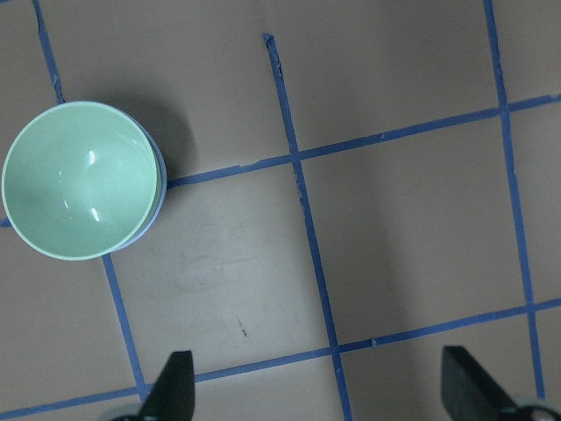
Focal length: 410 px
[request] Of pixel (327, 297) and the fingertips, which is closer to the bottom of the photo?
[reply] The fingertips
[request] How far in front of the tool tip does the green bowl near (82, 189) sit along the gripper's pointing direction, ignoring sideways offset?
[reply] 0.295 meters
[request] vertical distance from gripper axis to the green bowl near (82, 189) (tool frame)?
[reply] Up: 0.052 meters
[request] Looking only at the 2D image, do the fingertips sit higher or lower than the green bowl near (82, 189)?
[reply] Lower
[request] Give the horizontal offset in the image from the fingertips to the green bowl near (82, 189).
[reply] Left: 0.234 meters
